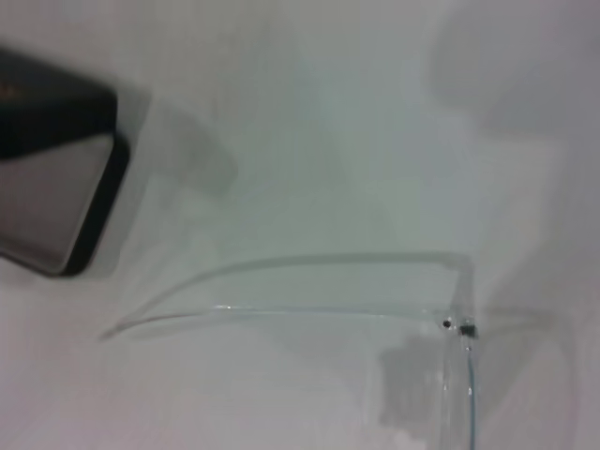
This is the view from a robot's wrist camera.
Seen from the camera, the spot at pixel <244, 352> lies at a depth of 23.9 centimeters.
The picture puts the spot at pixel <521, 244> at a depth of 22.3 centimeters.
The camera is separated from the spot at pixel <277, 293> by 23.9 centimeters.
Measured in 3D, the distance from the spot at pixel <277, 293> to the spot at pixel <138, 329> is 6.4 centimeters.
